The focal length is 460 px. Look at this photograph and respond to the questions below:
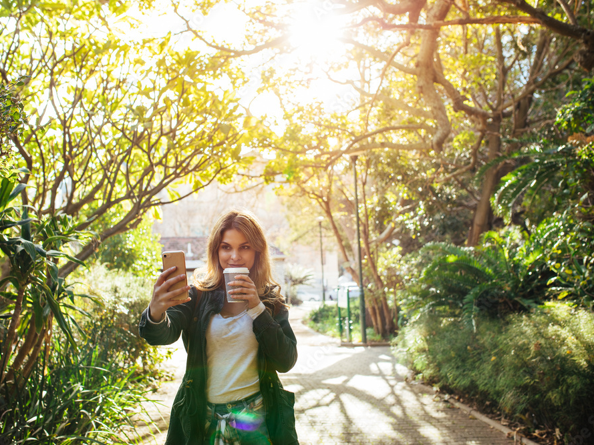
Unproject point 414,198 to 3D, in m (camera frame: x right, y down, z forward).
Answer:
(3.19, -0.65, 12.72)

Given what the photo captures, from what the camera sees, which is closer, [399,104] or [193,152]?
[193,152]

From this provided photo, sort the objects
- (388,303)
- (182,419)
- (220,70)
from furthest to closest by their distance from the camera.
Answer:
(388,303), (220,70), (182,419)

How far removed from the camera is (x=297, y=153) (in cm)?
1016

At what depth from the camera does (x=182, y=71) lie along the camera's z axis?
4.68 meters

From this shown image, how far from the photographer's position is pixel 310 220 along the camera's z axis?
2965 centimetres

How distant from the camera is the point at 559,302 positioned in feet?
18.6

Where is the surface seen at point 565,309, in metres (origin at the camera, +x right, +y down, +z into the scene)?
(2.96, 0.96, 5.21)

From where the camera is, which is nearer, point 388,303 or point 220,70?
point 220,70

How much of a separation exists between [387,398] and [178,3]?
6.74 meters

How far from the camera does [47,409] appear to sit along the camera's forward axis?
11.2 ft

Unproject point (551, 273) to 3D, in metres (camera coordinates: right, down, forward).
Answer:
(3.66, 0.74, 6.78)

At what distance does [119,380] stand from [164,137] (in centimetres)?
300

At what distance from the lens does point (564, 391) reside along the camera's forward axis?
4.21 meters

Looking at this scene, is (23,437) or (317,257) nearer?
(23,437)

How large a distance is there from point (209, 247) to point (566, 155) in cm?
615

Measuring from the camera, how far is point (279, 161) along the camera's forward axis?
7815 millimetres

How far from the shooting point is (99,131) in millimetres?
4514

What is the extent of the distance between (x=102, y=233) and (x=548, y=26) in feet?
19.0

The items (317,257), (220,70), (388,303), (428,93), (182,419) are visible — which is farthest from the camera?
(317,257)

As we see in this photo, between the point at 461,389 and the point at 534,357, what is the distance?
1.87 m

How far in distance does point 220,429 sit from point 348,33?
11.5 m

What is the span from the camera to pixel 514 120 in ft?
34.6
